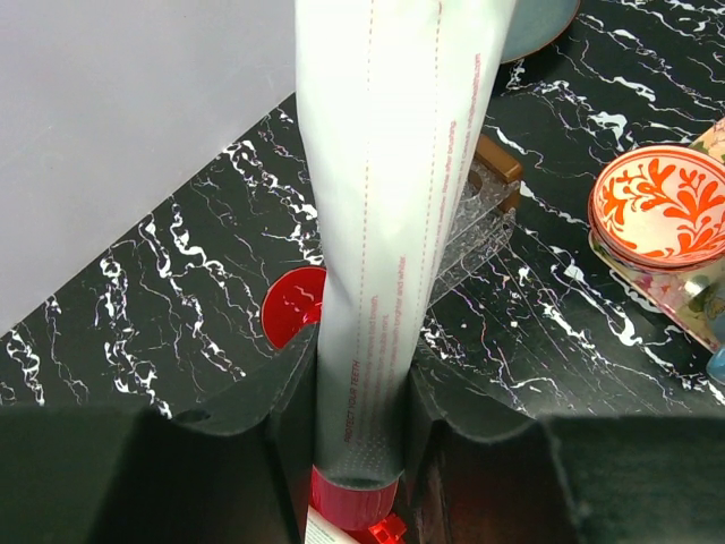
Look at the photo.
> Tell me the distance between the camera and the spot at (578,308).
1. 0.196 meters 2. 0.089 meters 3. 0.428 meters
3
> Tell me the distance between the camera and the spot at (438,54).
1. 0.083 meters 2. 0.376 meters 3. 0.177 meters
1
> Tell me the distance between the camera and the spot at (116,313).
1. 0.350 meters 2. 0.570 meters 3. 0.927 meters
2
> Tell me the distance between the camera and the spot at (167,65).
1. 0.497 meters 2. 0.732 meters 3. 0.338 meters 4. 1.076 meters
1
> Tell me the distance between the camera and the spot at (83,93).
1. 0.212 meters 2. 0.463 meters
2
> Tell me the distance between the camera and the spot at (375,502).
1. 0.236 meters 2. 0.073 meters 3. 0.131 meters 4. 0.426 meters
3
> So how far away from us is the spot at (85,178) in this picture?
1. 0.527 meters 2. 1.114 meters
1
